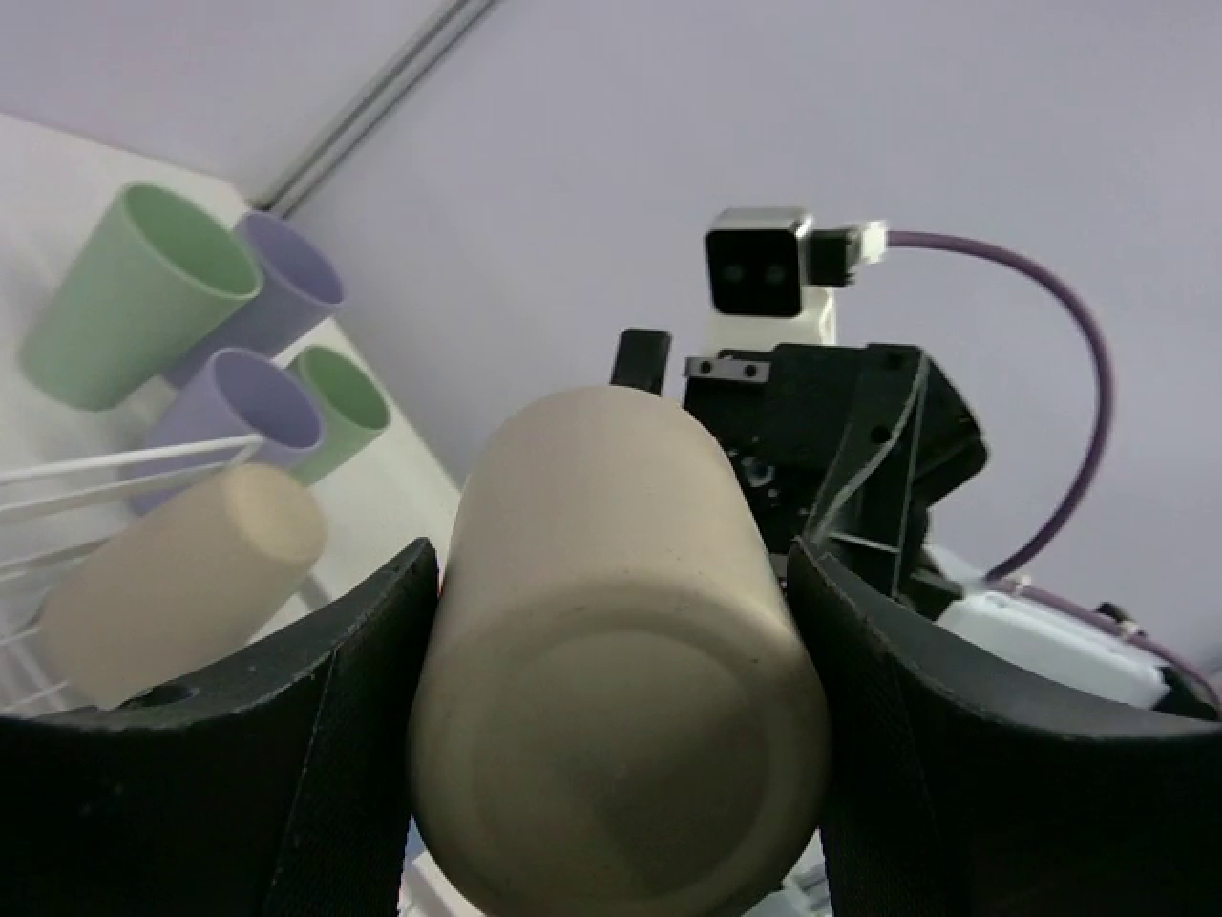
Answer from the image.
1. So which is further, the purple cup located at (316, 300) or the green cup located at (159, 276)?
the purple cup
2. How long is the green cup located at (159, 276) in reality?
14.4 centimeters
